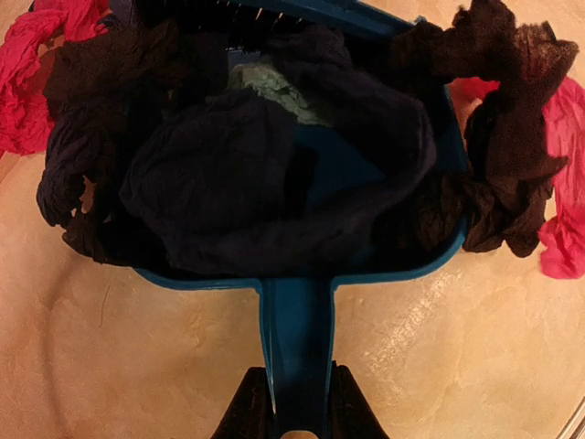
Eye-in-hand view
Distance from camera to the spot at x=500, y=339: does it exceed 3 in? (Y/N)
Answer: Y
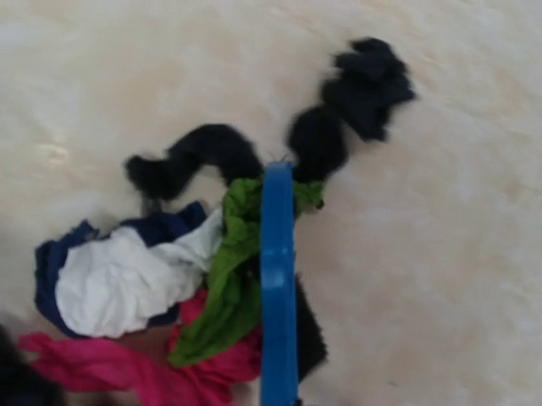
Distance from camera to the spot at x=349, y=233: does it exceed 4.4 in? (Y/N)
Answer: Y
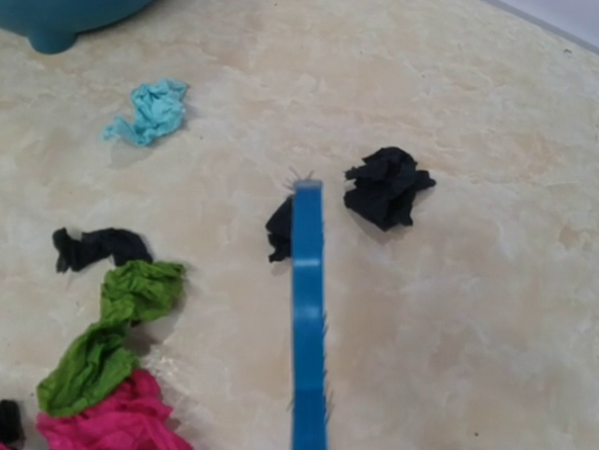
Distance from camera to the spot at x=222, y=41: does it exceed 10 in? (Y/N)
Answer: Y
